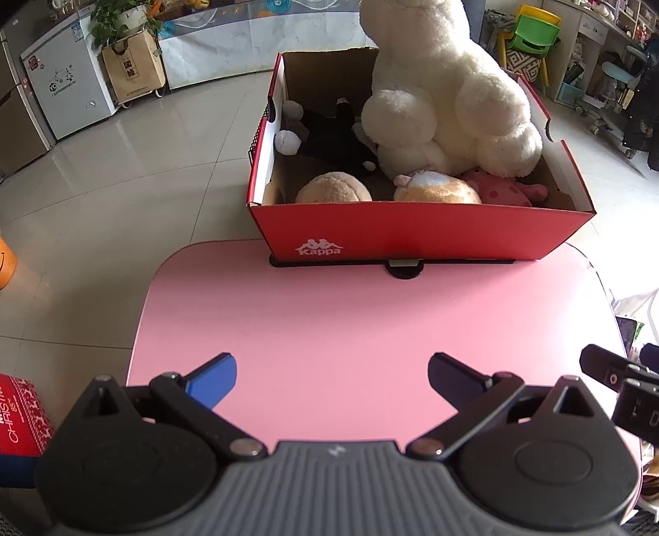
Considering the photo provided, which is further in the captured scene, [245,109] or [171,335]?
[245,109]

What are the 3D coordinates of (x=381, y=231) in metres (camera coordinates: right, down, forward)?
(0.038, -0.045, 0.260)

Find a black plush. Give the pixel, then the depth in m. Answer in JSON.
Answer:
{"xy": [334, 138], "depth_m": 0.302}

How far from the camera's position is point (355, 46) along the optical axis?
118.0 centimetres

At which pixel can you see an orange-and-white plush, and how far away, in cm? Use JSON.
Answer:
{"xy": [437, 190], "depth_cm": 27.1}

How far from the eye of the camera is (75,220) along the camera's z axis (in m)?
0.748

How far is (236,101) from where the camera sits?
3.509ft

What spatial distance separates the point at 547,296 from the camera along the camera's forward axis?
299 millimetres

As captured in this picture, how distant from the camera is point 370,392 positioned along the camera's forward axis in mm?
255

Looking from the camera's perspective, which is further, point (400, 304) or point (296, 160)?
point (296, 160)

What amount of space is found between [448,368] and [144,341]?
0.301 metres

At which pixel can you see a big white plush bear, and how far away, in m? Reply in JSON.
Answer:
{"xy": [449, 95], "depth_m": 0.239}

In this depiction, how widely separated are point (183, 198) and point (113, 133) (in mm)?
849

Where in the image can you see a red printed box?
(21, 417)

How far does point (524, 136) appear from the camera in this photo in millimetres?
241

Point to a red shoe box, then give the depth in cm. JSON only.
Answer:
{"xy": [412, 233], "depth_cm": 26.6}

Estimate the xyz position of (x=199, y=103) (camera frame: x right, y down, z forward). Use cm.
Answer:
(-61.0, -80.0, 109.4)

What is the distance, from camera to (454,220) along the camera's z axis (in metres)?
0.239

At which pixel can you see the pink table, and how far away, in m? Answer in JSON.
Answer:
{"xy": [350, 322], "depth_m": 0.290}

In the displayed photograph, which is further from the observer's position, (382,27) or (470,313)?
(470,313)

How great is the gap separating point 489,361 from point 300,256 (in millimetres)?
215

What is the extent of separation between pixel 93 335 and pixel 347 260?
0.631 m

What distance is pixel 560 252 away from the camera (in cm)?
33.2
